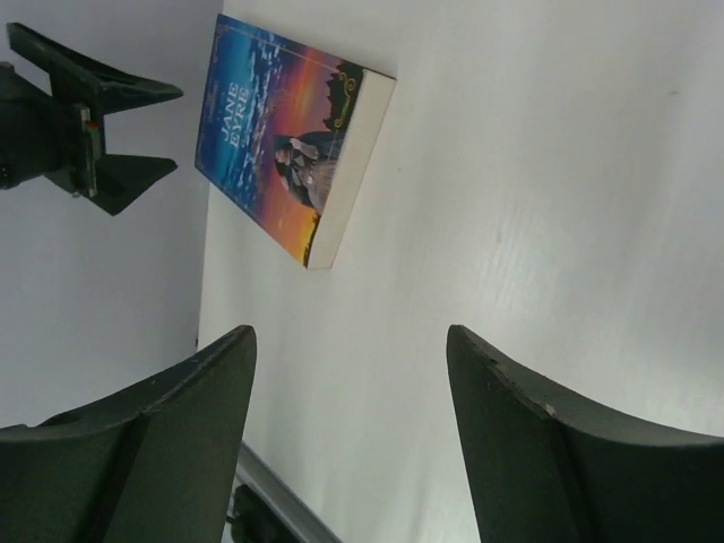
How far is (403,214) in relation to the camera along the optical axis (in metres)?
0.289

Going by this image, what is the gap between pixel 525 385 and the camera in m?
0.094

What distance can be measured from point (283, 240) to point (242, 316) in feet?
0.434

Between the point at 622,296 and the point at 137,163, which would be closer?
the point at 622,296

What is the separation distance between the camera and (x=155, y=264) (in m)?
0.545

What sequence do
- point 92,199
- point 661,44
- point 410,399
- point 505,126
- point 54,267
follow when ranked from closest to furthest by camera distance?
1. point 661,44
2. point 505,126
3. point 410,399
4. point 92,199
5. point 54,267

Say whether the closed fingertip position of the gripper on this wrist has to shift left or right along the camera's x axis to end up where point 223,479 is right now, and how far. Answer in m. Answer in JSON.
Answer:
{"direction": "left", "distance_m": 0.032}

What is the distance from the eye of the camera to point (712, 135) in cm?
17.5

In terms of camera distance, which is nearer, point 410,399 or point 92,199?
point 410,399

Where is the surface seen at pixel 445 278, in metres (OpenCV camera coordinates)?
(0.050, 0.002, 0.270)

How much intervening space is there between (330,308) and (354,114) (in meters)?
0.144

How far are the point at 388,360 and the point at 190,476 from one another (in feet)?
0.736

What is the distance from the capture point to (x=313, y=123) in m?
0.306

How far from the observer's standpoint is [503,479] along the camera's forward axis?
0.300 feet

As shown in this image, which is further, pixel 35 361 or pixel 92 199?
pixel 35 361

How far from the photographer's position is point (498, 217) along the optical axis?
0.795ft

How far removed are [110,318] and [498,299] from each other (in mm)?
474

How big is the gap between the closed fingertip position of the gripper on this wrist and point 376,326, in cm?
16.6

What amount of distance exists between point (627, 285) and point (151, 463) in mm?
203

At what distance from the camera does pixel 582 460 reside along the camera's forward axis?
0.198 feet

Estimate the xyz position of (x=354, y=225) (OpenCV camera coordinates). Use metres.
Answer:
(-0.005, -0.036, 0.322)

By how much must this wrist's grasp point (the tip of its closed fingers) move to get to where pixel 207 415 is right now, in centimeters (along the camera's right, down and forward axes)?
(-3.1, 1.1, -5.0)

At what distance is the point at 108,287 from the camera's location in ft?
1.696

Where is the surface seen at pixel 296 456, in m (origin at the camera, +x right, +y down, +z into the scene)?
(-0.057, 0.160, 0.390)

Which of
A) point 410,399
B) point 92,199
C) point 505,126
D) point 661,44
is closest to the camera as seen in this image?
point 661,44

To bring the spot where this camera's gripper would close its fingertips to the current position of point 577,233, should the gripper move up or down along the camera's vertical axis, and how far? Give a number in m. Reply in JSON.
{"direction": "up", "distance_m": 0.040}
